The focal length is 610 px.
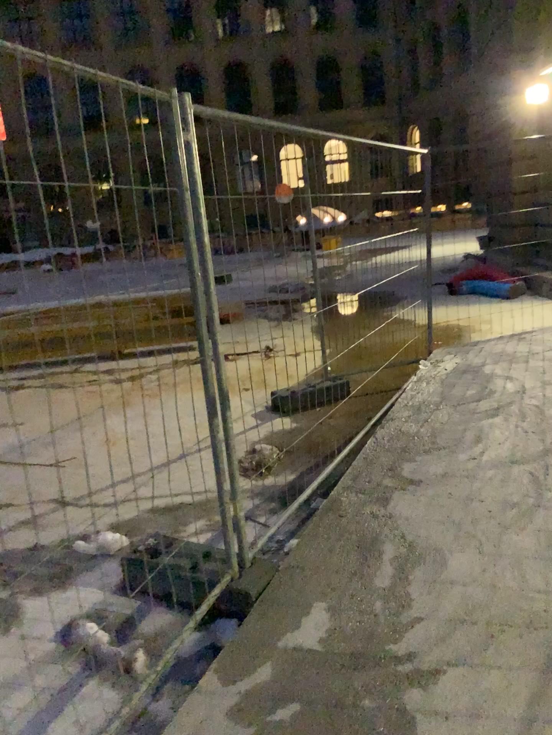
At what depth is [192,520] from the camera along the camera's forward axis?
3256 millimetres

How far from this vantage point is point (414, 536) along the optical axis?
8.67ft

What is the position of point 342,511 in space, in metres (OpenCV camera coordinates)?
(0.32, 0.73, 2.94)

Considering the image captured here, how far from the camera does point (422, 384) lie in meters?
4.57

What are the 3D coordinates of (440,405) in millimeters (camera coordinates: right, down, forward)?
(1116, 307, 4133)

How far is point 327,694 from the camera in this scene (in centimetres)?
187

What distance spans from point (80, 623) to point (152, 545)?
0.52 metres

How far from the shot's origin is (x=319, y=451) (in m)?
3.30

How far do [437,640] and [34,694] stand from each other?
1367 mm

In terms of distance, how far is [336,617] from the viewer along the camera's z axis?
2.20 m

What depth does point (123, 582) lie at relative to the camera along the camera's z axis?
2.62 metres

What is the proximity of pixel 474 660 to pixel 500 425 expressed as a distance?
194 centimetres

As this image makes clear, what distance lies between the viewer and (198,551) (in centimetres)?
266

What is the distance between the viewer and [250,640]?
7.08 feet

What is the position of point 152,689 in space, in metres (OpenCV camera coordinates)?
(-0.40, 1.07, 1.99)

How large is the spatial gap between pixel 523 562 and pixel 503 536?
19 cm
